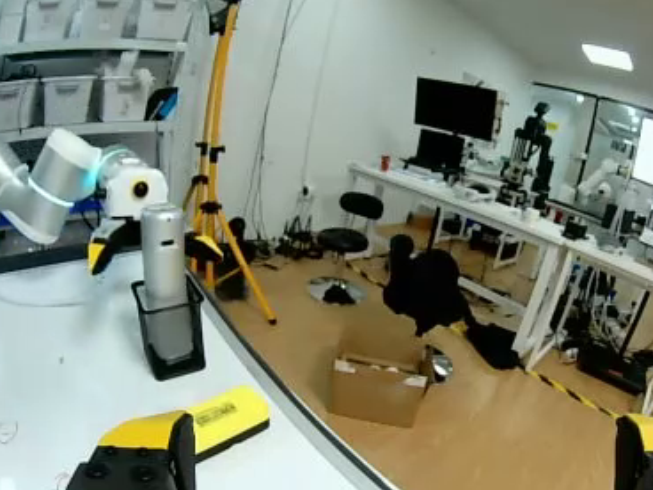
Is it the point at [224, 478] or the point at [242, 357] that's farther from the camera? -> Looks like the point at [242, 357].
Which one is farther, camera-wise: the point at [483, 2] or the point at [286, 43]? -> That would be the point at [483, 2].
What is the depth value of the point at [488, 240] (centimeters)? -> It's roughly 351.7 cm from the lens.
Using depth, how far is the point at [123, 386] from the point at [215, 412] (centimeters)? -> That's roughly 14.2 cm.
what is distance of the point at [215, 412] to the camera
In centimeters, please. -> 33.7 cm.
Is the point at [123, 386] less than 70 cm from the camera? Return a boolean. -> true
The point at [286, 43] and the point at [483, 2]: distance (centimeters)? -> About 229.1 cm apart.
